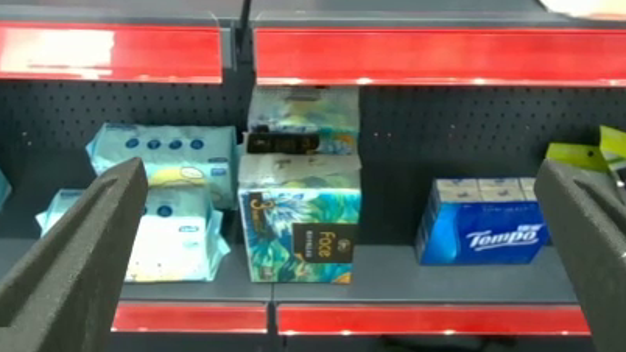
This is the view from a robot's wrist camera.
### What distance separates the point at (x=396, y=41) from the camera?
a) 14.4 in
b) 6.6 in
c) 3.0 in
a)

### What's the distance between the point at (x=3, y=75) and the point at (x=351, y=253)?
a) 15.8 in
b) 9.1 in
a)

### Pick the nearer of the point at (x=295, y=161) and the point at (x=3, y=75).
a) the point at (x=3, y=75)
b) the point at (x=295, y=161)
a)

